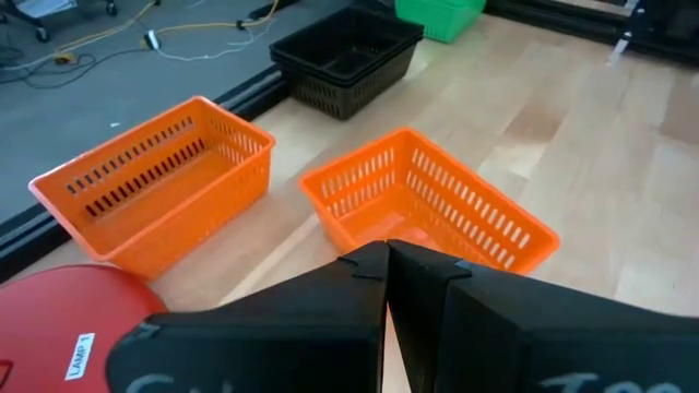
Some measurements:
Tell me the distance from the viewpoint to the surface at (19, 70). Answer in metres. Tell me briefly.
Its depth is about 1.99 m.

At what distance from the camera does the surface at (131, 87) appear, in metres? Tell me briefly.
Roughly 1.90 m.

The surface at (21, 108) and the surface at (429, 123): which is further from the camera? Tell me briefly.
It would be the surface at (21, 108).

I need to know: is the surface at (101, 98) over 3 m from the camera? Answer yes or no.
No

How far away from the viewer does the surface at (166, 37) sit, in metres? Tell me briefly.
About 2.30 m from the camera.

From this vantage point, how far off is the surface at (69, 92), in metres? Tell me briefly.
Depth: 1.87 m.

